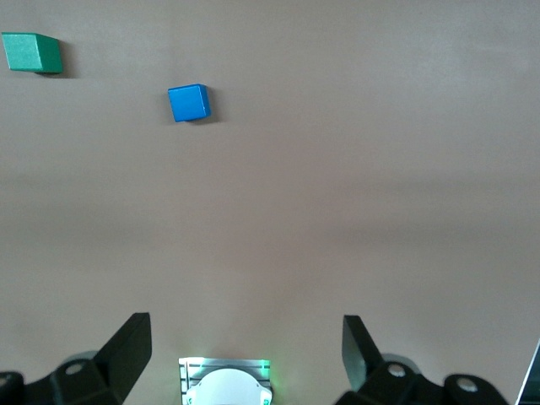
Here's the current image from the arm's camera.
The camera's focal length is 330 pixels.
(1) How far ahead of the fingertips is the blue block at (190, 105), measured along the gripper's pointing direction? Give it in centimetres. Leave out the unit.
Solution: 35.2
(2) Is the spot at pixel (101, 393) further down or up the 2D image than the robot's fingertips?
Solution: down
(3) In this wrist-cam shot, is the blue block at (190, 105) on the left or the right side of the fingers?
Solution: left
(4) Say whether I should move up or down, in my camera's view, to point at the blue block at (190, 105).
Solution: up
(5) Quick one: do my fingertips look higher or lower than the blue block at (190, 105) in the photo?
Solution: lower
